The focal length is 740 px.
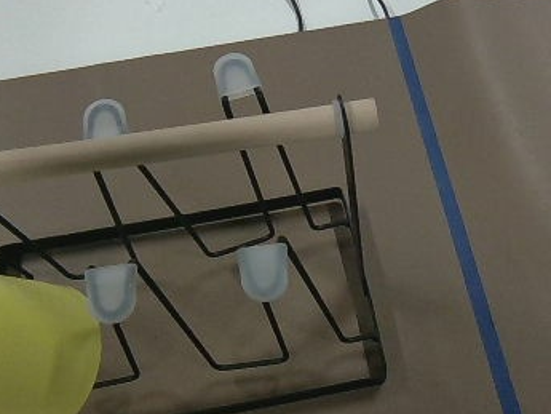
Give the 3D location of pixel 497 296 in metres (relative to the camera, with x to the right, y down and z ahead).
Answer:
(0.138, 0.056, 0.450)

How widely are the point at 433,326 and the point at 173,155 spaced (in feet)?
0.691

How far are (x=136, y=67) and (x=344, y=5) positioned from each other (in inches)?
9.84

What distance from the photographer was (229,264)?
48.6 centimetres

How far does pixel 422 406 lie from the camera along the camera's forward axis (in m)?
0.422

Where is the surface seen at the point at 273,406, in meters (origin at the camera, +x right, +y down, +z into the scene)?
(-0.001, 0.117, 0.433)

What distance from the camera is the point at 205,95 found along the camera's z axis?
22.24 inches

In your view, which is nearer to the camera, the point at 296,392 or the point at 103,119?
the point at 103,119

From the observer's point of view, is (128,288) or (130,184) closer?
(128,288)

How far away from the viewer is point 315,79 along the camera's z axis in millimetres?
559

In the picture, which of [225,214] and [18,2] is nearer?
[225,214]

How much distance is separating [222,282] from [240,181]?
0.255ft

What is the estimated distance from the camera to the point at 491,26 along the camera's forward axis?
56.0 cm

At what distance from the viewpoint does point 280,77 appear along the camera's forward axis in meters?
0.564

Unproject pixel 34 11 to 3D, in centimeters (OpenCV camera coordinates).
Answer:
(-24.4, -19.9, 78.4)

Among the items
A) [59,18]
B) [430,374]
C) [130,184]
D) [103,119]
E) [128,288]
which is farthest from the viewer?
[59,18]

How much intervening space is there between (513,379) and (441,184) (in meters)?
0.140

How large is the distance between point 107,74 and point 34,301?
0.286 metres

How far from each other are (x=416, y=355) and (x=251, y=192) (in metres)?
0.161

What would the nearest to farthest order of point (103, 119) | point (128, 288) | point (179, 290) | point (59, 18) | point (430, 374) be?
point (128, 288), point (103, 119), point (430, 374), point (179, 290), point (59, 18)

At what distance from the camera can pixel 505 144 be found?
0.506 meters

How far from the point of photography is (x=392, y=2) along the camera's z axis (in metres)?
0.735

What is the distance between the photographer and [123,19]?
763 mm
